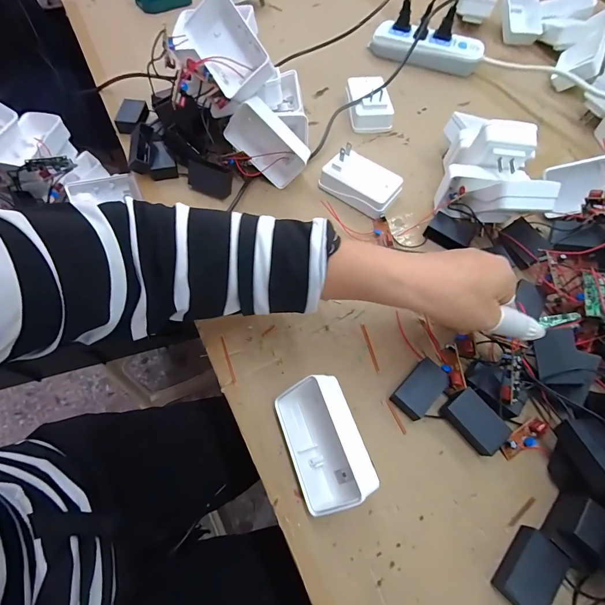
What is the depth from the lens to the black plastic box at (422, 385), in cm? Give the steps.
Edges: (439, 365), (401, 411)
True span across the view ≈ 5.2 cm
Apparent span = √((439 − 401)² + (411 − 365)²) = 60 px
Focal length ≈ 340 px
Distance from the camera = focal length × true span / apparent span = 340 × 5.2 / 60 = 29.5 cm
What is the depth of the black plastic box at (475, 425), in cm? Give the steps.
Edges: (452, 397), (501, 447)
True span across the view ≈ 5.9 cm
Apparent span = √((501 − 452)² + (447 − 397)²) = 70 px
Distance from the camera = focal length × true span / apparent span = 340 × 5.9 / 70 = 28.7 cm
